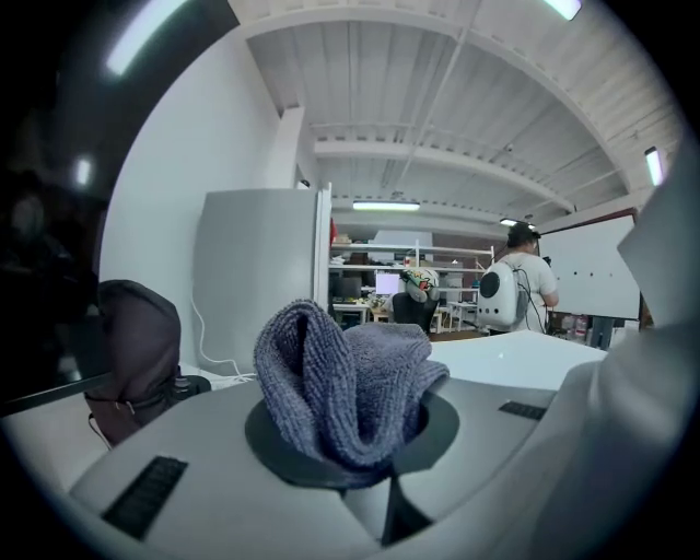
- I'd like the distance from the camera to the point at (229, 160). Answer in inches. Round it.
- The point at (229, 160) sits 28 inches from the camera.
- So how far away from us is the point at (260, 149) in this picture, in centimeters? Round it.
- Looking through the camera, the point at (260, 149) is about 100 centimeters away.
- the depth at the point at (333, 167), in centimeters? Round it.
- The depth of the point at (333, 167) is 236 centimeters.
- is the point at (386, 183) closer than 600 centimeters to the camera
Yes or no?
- yes
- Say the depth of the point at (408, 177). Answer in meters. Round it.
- The point at (408, 177) is at a depth of 2.53 meters.
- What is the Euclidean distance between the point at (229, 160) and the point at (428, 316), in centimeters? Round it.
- The 3D distance between the point at (229, 160) and the point at (428, 316) comes to 207 centimeters.
